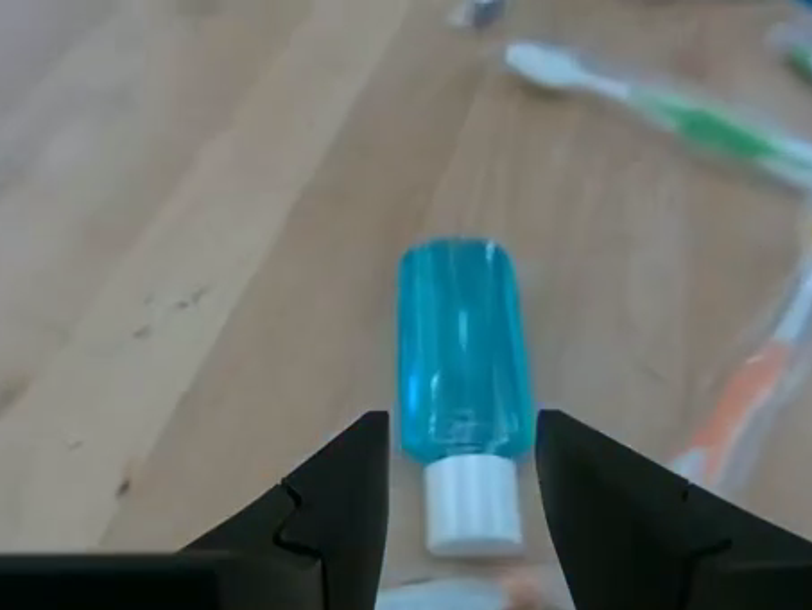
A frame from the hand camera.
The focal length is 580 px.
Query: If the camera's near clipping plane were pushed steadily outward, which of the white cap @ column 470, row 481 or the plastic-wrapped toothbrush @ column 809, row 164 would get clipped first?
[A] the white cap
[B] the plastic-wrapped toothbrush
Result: [A]
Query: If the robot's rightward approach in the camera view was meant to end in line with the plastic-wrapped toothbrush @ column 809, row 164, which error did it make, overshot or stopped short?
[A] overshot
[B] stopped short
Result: [B]
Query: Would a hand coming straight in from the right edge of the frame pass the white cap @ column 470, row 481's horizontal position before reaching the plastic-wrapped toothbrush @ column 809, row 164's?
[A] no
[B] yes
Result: [A]
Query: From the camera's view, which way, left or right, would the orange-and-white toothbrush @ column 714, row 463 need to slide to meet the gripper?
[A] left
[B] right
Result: [A]
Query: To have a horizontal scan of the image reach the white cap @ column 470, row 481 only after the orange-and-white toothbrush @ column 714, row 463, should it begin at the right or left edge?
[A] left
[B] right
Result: [B]
